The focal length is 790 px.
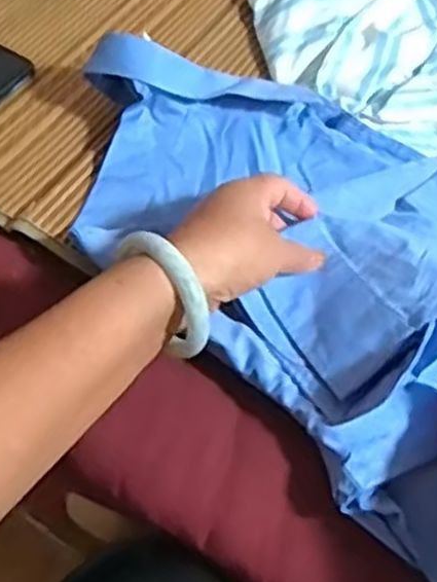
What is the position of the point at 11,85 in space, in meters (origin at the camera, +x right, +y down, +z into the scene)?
(-0.168, -0.167, 0.625)

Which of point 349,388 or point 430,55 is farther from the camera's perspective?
point 430,55

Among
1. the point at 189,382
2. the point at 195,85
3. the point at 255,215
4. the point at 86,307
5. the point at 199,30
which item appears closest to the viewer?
the point at 86,307

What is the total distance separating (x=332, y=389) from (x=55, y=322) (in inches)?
6.82

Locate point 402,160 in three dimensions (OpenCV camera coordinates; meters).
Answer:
(0.139, -0.099, 0.585)

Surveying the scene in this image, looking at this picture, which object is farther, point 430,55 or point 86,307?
point 430,55

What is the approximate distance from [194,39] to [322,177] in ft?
0.606

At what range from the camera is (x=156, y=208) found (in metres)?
0.566

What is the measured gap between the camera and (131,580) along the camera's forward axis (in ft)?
1.644

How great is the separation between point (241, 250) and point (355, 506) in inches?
6.04

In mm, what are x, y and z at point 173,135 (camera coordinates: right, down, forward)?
(-34, -117, 579)

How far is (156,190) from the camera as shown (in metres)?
0.568

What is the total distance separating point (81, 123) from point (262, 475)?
0.303 m

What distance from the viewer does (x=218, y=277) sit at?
434 millimetres

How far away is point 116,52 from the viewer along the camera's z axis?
570 mm

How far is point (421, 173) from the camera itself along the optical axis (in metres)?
0.579

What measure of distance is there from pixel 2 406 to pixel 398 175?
1.111 feet

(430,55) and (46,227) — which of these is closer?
(46,227)

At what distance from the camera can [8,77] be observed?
630mm

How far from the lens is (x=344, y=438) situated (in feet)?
1.523

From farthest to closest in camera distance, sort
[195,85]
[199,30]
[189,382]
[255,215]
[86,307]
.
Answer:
[199,30] > [195,85] > [189,382] > [255,215] > [86,307]

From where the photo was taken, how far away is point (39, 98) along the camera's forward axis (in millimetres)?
625
